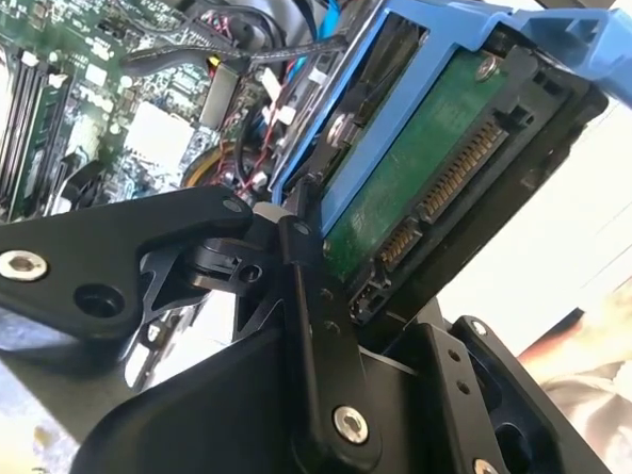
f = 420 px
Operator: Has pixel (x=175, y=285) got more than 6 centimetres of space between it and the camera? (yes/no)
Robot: yes
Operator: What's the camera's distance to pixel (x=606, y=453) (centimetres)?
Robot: It's roughly 64.0 centimetres from the lens.
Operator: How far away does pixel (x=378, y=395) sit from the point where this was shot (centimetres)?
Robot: I'd estimate 8.4 centimetres.
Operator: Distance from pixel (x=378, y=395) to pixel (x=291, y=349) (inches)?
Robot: 0.8 inches or so.
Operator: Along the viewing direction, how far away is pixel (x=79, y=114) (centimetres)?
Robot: Depth: 33.9 centimetres.
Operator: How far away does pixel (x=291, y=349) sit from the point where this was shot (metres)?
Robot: Maybe 0.079 metres.
